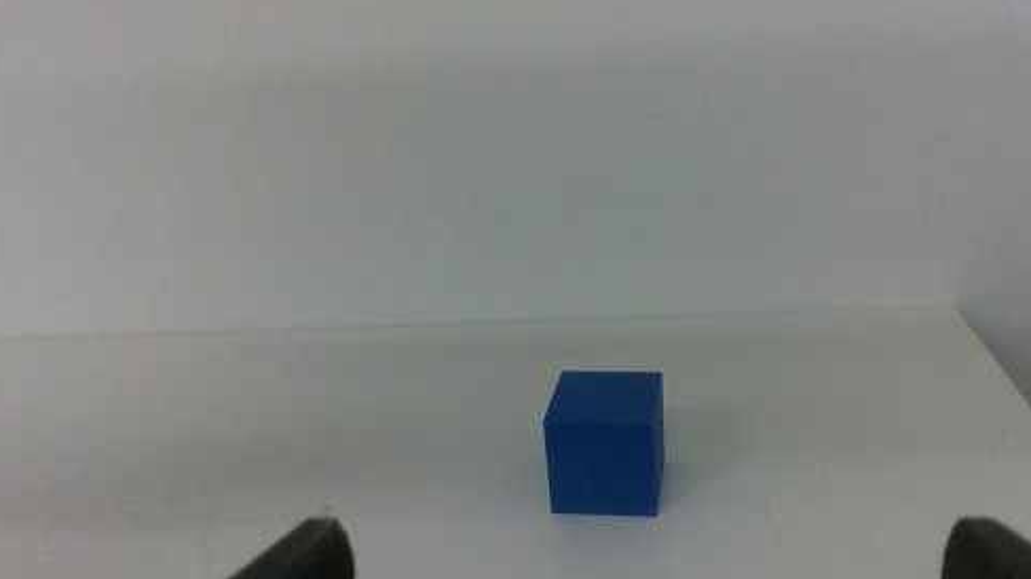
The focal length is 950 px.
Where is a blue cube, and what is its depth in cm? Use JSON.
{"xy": [603, 419], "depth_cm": 42.4}
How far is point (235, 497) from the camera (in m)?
0.478
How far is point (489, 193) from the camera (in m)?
0.624
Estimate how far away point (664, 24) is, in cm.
57.2
